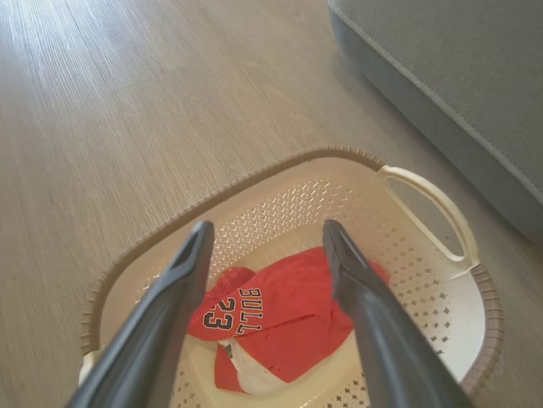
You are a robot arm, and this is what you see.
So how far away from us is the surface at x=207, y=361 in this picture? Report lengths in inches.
The camera is 12.6 inches from the surface at x=207, y=361.

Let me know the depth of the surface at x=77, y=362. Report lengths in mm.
Approximately 326 millimeters.

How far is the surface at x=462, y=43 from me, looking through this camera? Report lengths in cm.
It's roughly 29.4 centimeters from the lens.

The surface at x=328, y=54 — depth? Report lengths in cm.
About 57.3 centimeters from the camera.

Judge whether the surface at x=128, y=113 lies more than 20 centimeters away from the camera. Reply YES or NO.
YES.

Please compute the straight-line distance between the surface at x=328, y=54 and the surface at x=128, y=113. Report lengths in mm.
Somewhere around 413 millimeters.

